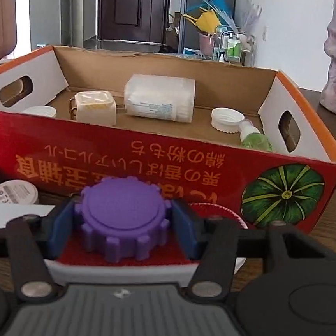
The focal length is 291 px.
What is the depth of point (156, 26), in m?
4.344
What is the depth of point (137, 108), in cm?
33.8
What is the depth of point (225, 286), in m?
0.058
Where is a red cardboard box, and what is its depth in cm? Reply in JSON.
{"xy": [84, 151], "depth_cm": 19.1}
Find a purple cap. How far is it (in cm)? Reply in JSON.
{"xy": [122, 219], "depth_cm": 12.8}
